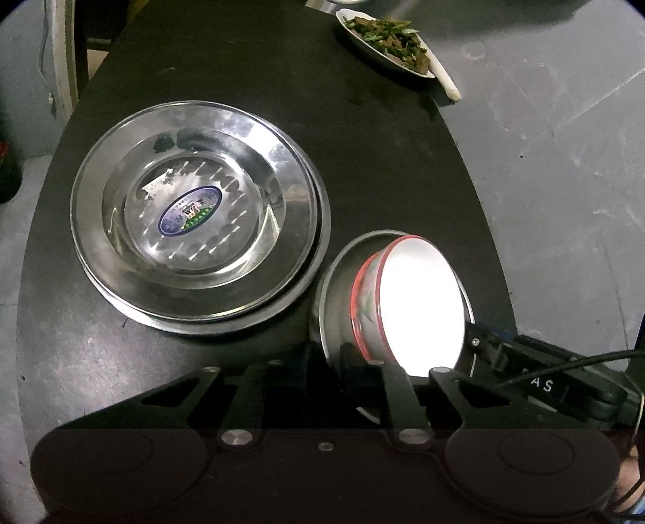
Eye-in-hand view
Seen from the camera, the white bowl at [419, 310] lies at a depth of 16 centimeters.
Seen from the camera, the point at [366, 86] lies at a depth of 35 centimeters.
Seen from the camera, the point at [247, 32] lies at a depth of 29 centimeters.
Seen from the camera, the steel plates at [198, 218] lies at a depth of 18 centimeters.
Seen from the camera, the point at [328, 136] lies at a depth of 27 centimeters.
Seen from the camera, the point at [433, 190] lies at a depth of 32 centimeters.
